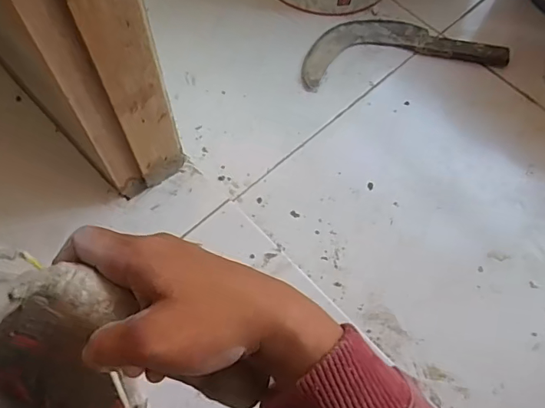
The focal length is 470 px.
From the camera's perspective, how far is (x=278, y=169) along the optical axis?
2.320ft

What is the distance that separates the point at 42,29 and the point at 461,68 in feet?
2.200

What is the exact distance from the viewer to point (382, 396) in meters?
0.220

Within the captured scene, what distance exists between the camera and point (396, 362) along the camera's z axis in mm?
591

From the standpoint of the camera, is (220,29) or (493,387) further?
(220,29)

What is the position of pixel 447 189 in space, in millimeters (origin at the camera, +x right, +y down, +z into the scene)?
(260, -22, 696)

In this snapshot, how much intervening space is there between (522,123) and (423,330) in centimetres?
38.2

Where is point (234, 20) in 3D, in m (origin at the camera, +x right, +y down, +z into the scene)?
(-0.068, -0.331, 0.841)

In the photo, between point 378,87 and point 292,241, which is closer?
point 292,241

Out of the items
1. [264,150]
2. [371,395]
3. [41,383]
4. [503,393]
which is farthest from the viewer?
[264,150]

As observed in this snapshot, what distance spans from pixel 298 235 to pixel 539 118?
44.1 centimetres

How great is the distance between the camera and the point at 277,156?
0.717m

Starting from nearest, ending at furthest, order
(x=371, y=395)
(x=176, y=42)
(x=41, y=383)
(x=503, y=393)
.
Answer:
(x=371, y=395) → (x=41, y=383) → (x=503, y=393) → (x=176, y=42)

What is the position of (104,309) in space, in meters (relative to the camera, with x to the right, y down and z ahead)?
(-0.083, 0.052, 0.231)

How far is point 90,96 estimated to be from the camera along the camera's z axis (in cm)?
47.2

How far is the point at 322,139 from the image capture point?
72.9 centimetres

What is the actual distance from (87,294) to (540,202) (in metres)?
0.674

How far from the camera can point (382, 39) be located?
0.824m

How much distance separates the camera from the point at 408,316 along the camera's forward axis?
62.0 centimetres

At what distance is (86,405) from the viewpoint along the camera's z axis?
44.9 cm

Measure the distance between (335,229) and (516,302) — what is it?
0.261 meters

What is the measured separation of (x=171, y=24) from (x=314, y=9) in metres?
0.255

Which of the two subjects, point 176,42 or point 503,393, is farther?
point 176,42
